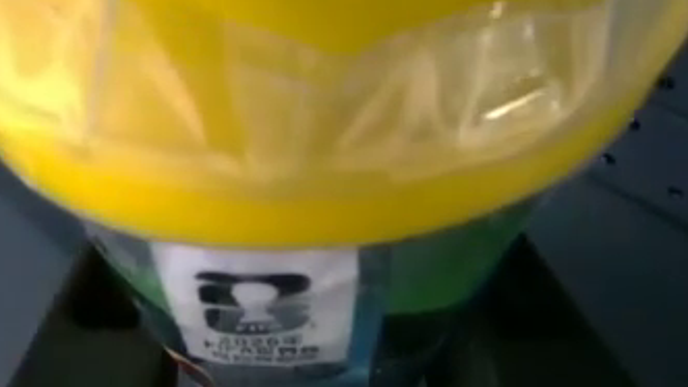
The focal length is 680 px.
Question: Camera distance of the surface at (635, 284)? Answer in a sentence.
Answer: From where the picture was taken, the surface at (635, 284) is about 27 cm away.

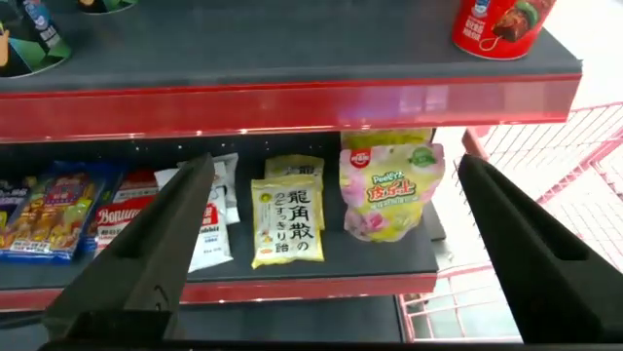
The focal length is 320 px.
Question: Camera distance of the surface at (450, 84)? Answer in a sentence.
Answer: From where the picture was taken, the surface at (450, 84) is about 26 cm away.

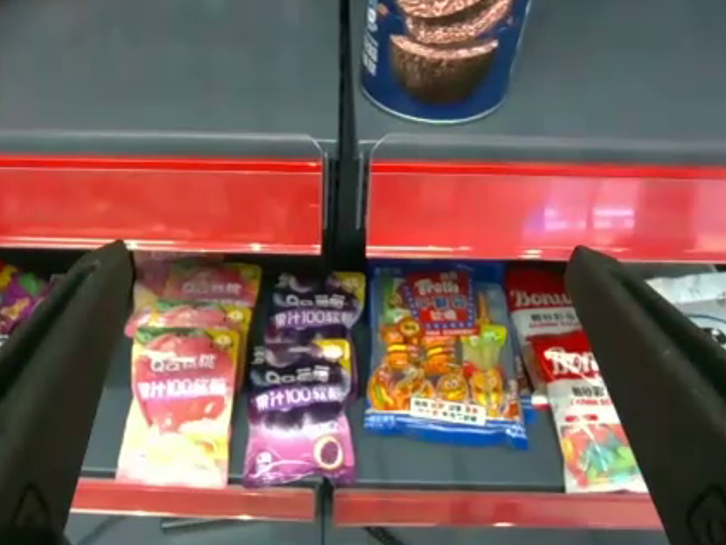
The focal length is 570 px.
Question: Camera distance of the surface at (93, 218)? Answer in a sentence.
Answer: From where the picture was taken, the surface at (93, 218) is about 23 cm away.

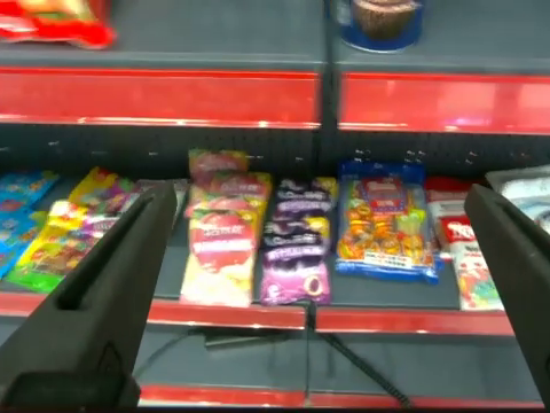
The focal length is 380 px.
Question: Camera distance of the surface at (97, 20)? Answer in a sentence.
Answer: From where the picture was taken, the surface at (97, 20) is about 29 cm away.

